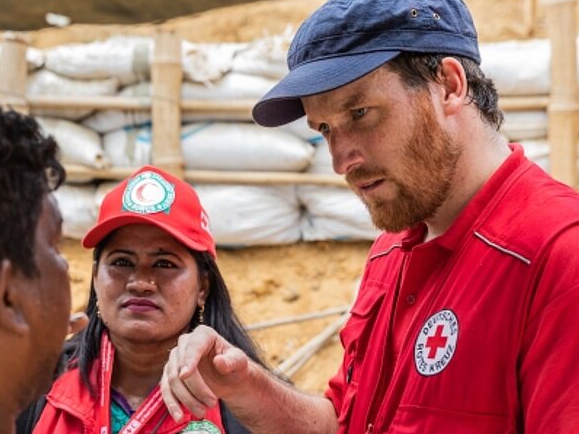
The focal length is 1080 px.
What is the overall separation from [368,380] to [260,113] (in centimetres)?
63

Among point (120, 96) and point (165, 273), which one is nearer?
point (165, 273)

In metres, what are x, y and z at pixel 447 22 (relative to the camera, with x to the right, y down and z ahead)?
(0.31, -0.38, 2.15)

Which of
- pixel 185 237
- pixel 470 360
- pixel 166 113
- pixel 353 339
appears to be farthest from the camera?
pixel 166 113

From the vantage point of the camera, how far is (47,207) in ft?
4.30

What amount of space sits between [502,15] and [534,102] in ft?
13.9

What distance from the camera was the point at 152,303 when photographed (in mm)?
2821

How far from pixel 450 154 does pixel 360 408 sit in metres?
0.52

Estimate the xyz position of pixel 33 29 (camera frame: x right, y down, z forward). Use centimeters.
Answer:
(-27, -20, 116)

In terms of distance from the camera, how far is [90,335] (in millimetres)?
2891

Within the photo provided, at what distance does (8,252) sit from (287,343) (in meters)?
4.98

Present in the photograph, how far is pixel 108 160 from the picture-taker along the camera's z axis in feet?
21.6

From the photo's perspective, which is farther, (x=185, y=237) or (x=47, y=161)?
(x=185, y=237)

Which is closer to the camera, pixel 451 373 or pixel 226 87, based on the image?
pixel 451 373

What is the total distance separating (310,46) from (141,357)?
1044 mm

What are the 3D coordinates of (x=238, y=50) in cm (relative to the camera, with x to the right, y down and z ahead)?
(-31, -102, 666)

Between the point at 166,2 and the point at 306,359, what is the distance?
5.07 meters

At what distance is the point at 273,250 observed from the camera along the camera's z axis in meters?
6.70

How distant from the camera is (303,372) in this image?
19.8 feet

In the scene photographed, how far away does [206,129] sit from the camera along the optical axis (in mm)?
6563

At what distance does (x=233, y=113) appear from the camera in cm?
657

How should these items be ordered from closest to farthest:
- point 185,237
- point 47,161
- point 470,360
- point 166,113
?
point 47,161, point 470,360, point 185,237, point 166,113

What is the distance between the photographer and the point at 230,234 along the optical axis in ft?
21.3
